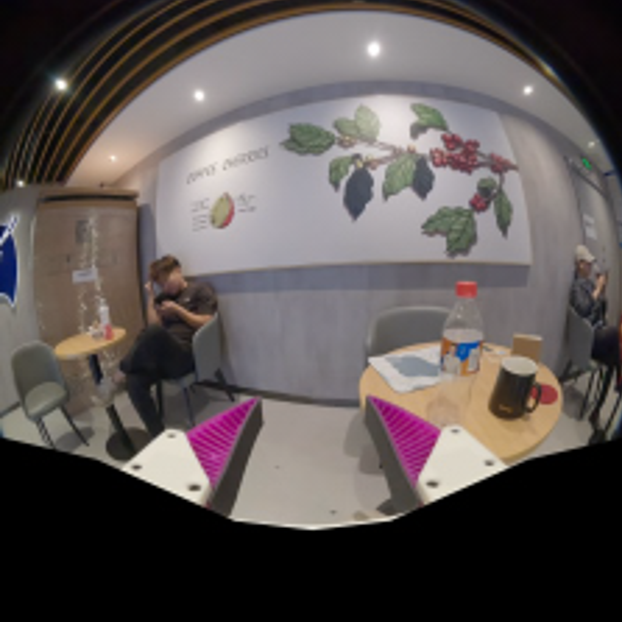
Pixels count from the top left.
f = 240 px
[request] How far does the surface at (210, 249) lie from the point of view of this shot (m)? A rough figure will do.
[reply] 1.7
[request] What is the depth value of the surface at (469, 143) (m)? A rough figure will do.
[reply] 1.1
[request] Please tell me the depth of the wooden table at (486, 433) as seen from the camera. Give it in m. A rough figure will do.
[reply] 0.3
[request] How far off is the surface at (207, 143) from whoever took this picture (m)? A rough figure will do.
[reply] 1.5
